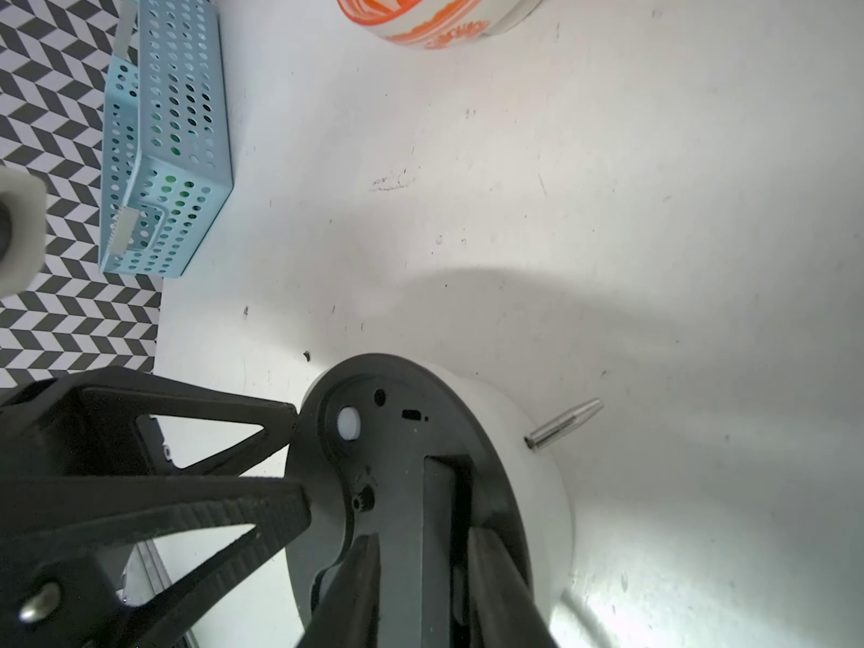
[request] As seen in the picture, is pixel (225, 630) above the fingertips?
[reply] No.
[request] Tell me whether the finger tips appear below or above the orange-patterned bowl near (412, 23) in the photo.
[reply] In the photo, the finger tips are below the orange-patterned bowl near (412, 23).
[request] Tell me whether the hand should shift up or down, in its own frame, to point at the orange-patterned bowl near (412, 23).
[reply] The gripper should go up.
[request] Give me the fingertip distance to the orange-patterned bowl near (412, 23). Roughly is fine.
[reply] Around 16 cm, I'd say.
